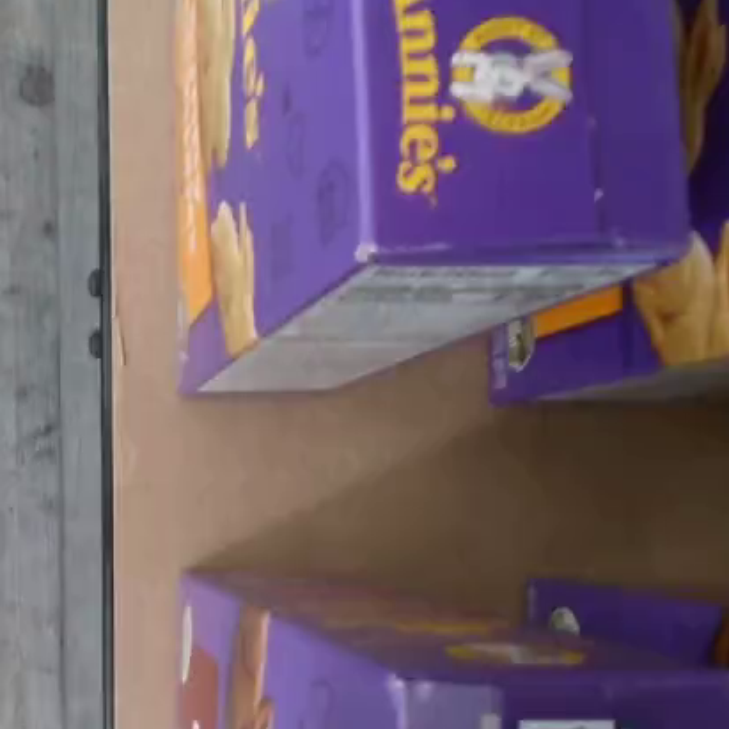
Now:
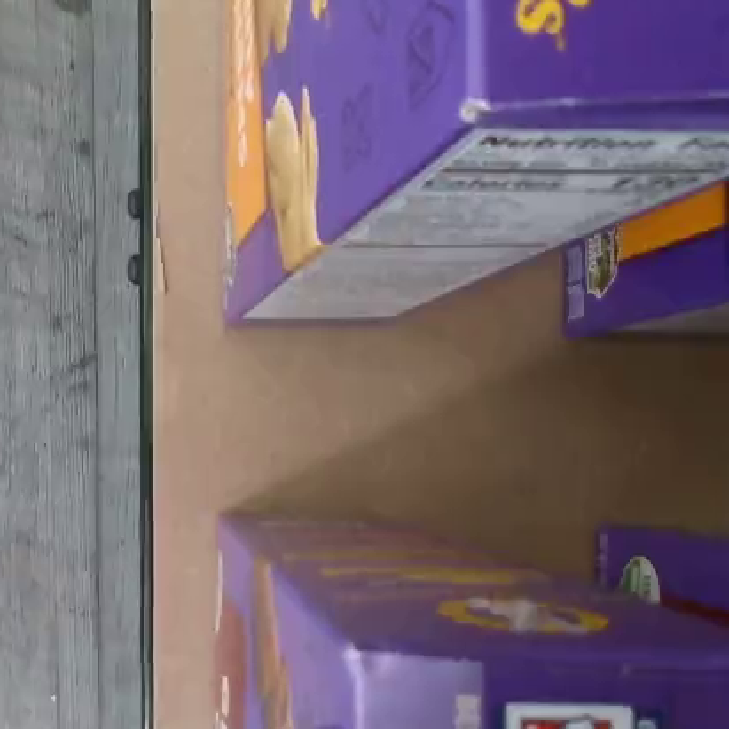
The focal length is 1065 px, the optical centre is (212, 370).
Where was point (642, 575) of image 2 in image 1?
[565, 623]
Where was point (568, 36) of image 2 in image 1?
[440, 194]
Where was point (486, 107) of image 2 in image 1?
[375, 251]
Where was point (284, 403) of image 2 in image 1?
[235, 468]
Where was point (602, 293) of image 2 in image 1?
[521, 366]
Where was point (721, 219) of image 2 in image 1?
[618, 305]
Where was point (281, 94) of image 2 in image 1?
[223, 203]
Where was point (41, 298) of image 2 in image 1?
[8, 370]
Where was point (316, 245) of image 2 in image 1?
[254, 338]
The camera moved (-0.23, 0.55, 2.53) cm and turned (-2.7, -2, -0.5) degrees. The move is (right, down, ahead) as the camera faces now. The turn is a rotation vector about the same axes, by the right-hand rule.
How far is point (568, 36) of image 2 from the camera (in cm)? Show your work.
Match in image 1: (440, 194)
Lens distortion: small
Corrected for the turn = (440, 194) rotated by (2.7, 2, 0.5) degrees = (483, 143)
Parallax in y = 143 - 36 = 107 px
Pixels from centre = 143 - 370 = -227 px
Depth = (focal length * move down - pixels from centre * move ahead) / parallax = (1065 * 0.55 - (-227) * 2.53) / 107 = (585.75 - (-574.31)) / 107 = 1160.06 / 107 = 10.8 cm
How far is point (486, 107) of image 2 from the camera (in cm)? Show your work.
Match in image 1: (375, 251)
Lens distortion: small
Corrected for the turn = (375, 251) rotated by (2.7, 2, 0.5) degrees = (416, 201)
Parallax in y = 201 - 107 = 94 px
Pixels from centre = 201 - 370 = -169 px
Depth = (focal length * move down - pixels from centre * move ahead) / parallax = (1065 * 0.55 - (-169) * 2.53) / 94 = (585.75 - (-427.57)) / 94 = 1013.32 / 94 = 10.8 cm
